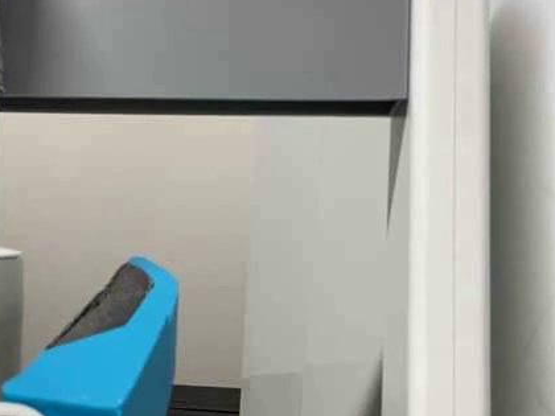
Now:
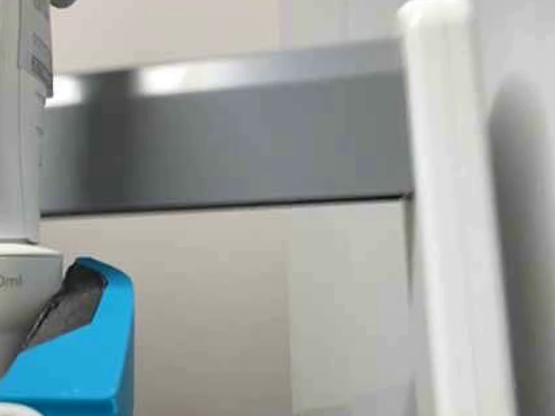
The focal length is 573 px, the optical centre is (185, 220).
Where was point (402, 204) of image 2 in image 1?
[392, 119]
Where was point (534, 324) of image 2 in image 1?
[506, 252]
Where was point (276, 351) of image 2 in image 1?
[227, 318]
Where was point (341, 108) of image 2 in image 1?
[338, 7]
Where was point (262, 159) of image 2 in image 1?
[250, 55]
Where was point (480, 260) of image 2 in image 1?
[467, 170]
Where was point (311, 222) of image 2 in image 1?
[278, 176]
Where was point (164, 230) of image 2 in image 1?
[125, 188]
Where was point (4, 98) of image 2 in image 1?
moved
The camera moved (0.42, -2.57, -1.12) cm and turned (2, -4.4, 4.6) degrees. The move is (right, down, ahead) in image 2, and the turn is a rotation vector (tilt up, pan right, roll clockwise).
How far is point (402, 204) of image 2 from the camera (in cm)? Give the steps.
Match in image 1: (392, 119)
Lens distortion: small
With the camera's turn undone = (392, 119) rotated by (-2, 4.4, -4.6) degrees = (433, 118)
Shift in y = 118 − 204 = -86 px
Pixels from centre = 118 − 220 = -102 px
Depth = (focal length × move down − pixels from centre × move ahead) ÷ shift = (573 × (-2.57) − (-102) × (-1.12)) ÷ (-86) = (-1472.61 − 114.24) ÷ (-86) = -1586.85 ÷ (-86) = 18.5 cm
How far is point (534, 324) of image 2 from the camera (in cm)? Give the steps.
Match in image 1: (506, 252)
Lens distortion: too large to triangulate
Estimated depth ≈ 18.8 cm
